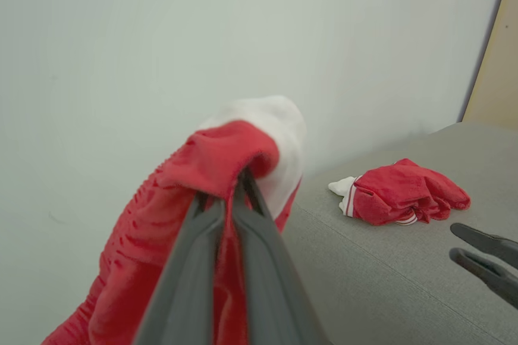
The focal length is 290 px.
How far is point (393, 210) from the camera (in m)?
0.516
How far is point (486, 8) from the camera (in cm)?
120.8
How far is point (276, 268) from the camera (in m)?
0.067
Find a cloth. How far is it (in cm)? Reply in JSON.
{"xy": [401, 194], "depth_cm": 50.6}
